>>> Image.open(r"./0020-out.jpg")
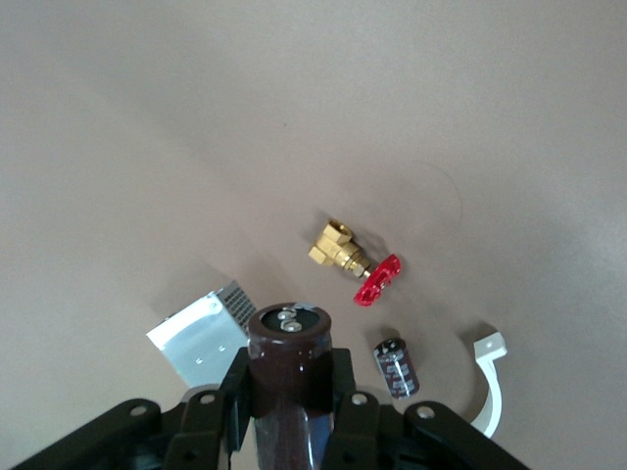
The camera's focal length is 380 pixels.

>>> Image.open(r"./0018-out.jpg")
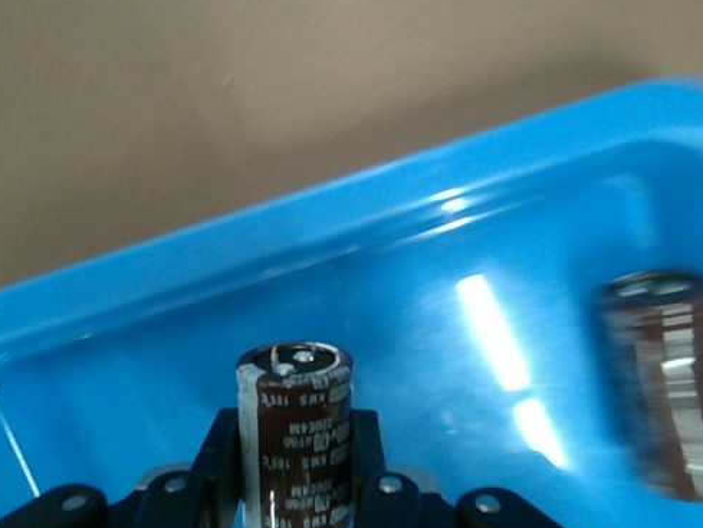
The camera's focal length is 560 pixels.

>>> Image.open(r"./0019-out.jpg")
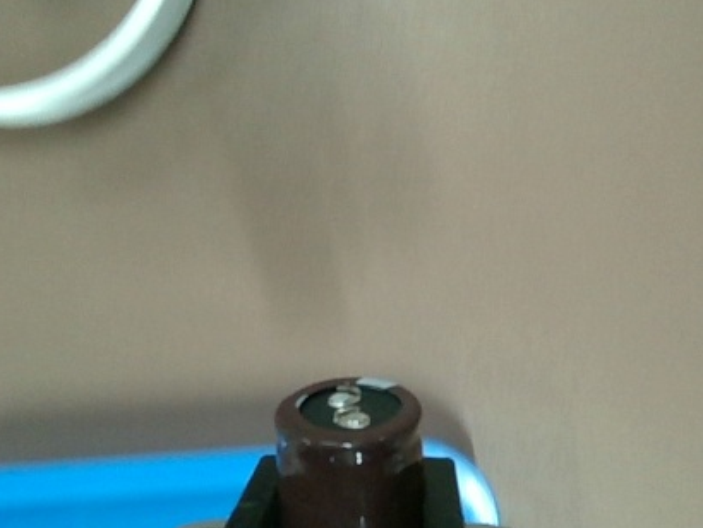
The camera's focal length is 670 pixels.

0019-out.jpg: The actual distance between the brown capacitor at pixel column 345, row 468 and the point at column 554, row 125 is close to 19 cm.
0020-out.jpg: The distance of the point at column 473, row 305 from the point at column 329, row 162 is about 18 cm.
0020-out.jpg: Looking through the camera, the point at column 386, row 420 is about 11 cm away.
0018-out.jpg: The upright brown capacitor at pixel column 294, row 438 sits 13 cm from the camera.
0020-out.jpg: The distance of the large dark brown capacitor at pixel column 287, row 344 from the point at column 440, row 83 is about 24 cm.
